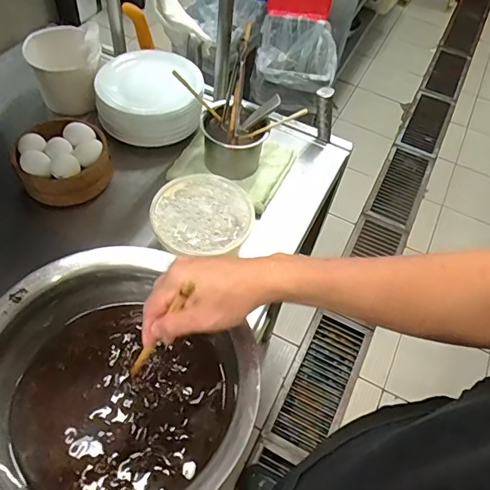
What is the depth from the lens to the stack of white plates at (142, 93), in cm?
82.1
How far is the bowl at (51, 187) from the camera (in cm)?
74.6
